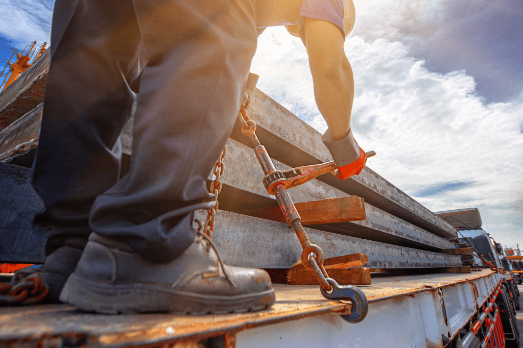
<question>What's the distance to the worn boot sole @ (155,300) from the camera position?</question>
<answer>43.7 cm.</answer>
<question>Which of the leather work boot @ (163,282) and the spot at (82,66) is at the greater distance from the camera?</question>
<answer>The spot at (82,66).</answer>
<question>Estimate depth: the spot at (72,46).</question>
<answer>57.4 cm.</answer>
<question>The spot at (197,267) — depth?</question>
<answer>46.5 cm.</answer>
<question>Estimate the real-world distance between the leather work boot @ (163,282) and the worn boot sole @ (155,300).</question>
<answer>2.5 cm.</answer>
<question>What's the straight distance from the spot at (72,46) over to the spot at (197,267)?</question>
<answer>46.7 cm.</answer>
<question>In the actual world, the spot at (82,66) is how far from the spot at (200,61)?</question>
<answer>26.1 cm.</answer>
